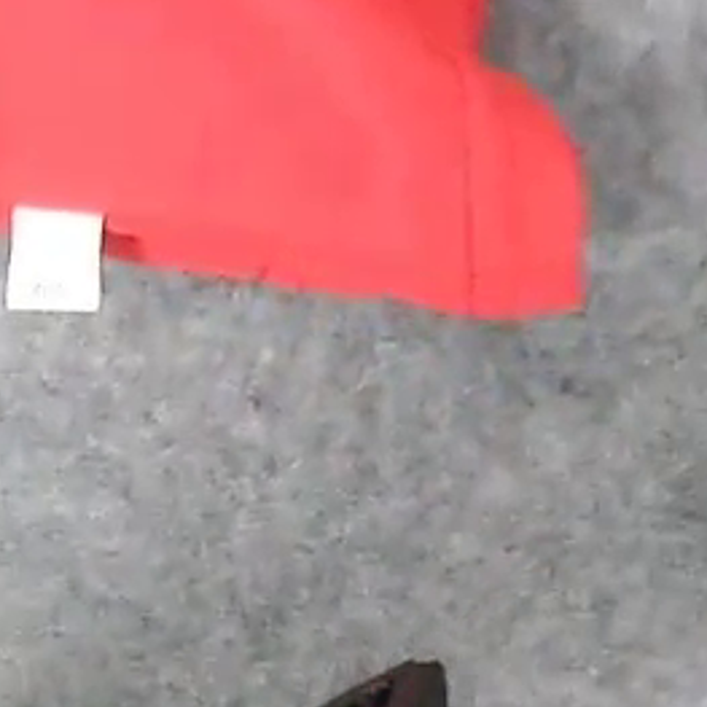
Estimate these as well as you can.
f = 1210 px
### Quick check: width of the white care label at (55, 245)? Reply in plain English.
It measures about 15 millimeters.

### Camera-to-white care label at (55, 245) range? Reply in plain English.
Roughly 203 millimeters from the viewpoint.

